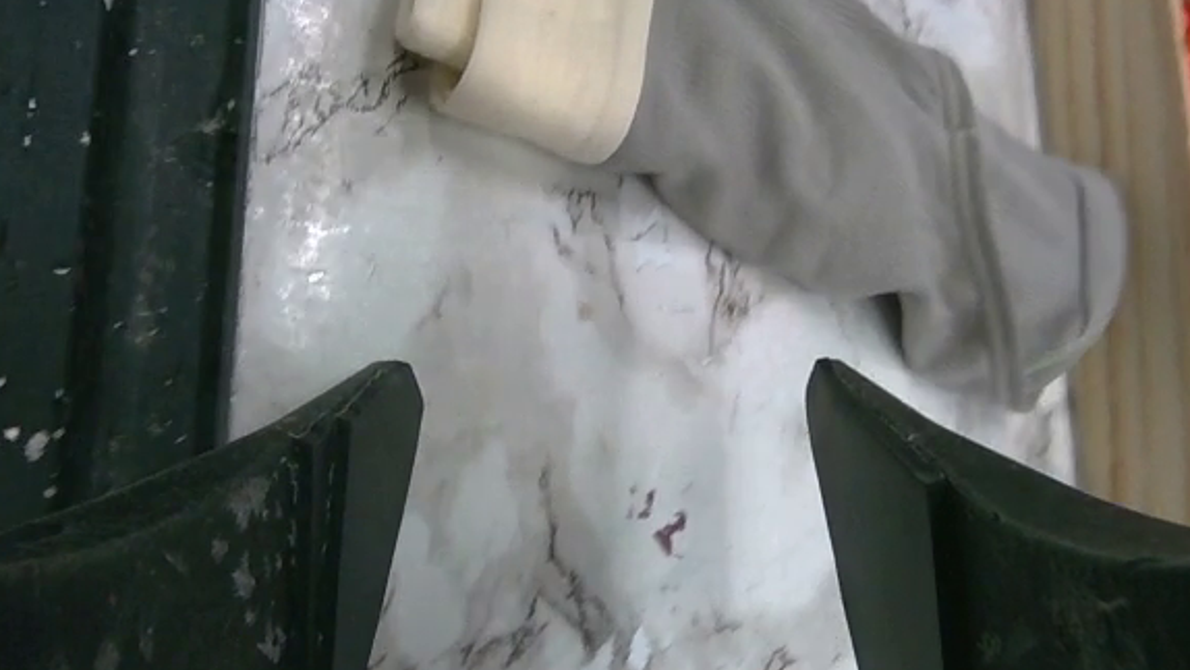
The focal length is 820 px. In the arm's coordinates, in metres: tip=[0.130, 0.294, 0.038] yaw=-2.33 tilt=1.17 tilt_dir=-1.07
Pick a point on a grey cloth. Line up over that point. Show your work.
Grey cloth: at (813, 140)
Spot straight below the gripper: (538, 390)
Gap right in the image: about 0.059 m
Gap up in the image: about 0.059 m
Image right, in the arm's axes = (cos(yaw), sin(yaw)) = (cos(-2.33), sin(-2.33)) = (-0.688, -0.725)
Image up, in the arm's axes = (-sin(yaw), cos(yaw)) = (0.725, -0.688)
Move = gap right * image right + gap up * image up = 0.059 * (-0.688, -0.725) + 0.059 * (0.725, -0.688) = (0.002, -0.083) m
New position = tip + move = (0.130, 0.294) + (0.002, -0.083) = (0.132, 0.211) m
Distance to move = sqrt(0.002^2 + (-0.083)^2) = 0.083 m
Lined up already (within 0.02 m)? 0.083 >= 0.02, so no
